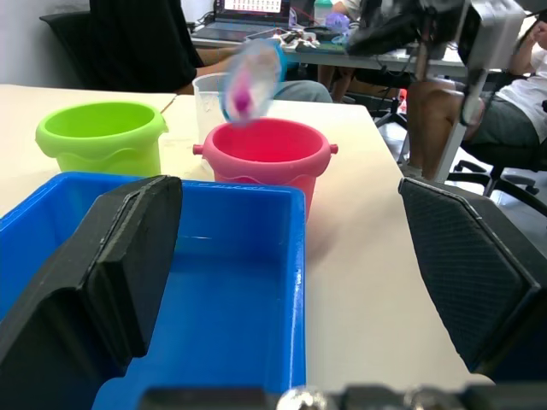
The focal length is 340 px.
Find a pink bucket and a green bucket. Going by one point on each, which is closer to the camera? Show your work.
Pink bucket: pixel (270, 151), depth ≈ 34.8 cm
Green bucket: pixel (122, 138), depth ≈ 30.5 cm
Compare the depths: 30.5 < 34.8
Answer: green bucket
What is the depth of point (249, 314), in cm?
24.3
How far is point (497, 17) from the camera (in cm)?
23.9
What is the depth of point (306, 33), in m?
1.233
